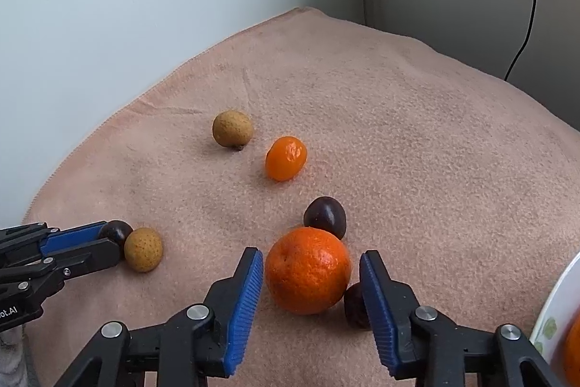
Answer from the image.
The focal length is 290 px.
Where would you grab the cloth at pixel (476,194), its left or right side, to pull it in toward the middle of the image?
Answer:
left
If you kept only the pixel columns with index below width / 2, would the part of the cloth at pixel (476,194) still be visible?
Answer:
no
